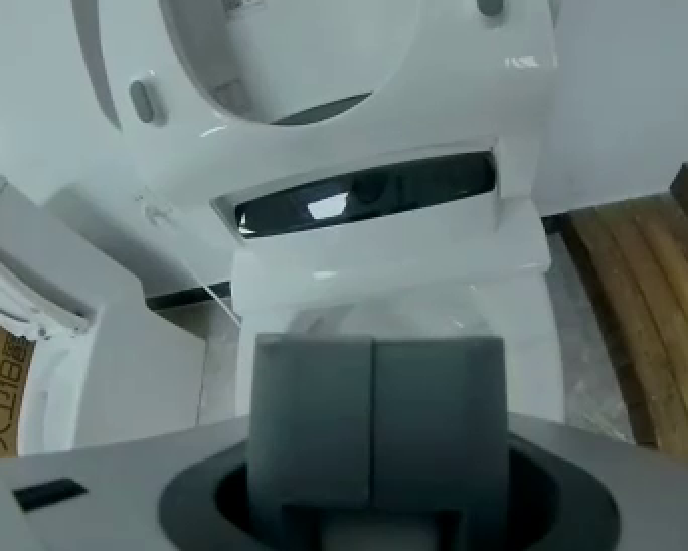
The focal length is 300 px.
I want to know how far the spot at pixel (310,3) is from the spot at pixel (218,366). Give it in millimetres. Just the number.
942
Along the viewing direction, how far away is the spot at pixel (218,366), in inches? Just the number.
36.2
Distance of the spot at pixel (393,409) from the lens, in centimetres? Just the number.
6.8
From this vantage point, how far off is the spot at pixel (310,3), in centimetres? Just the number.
22.9
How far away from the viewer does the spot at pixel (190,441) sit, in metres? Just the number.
0.079
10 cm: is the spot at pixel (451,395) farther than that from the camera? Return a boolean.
False
